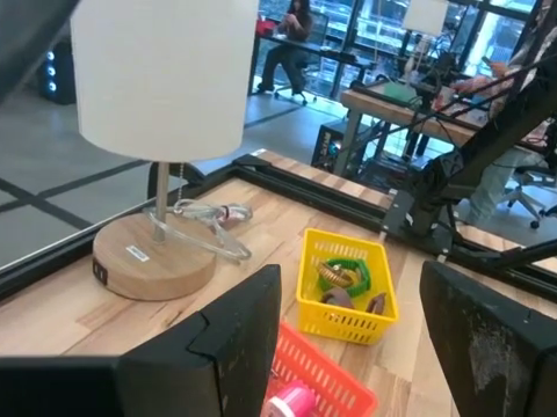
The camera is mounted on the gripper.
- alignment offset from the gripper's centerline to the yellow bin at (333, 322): 0.2 cm right; 20.1 cm down.
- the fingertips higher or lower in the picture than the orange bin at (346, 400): Higher.
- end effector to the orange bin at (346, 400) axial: 15.0 cm.
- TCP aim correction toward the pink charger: 3.1 cm left; 20.3 cm down.
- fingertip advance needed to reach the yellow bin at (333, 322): 25.2 cm.
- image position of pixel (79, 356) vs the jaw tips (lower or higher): Lower.
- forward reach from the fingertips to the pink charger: 15.4 cm.
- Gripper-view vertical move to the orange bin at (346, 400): Down.
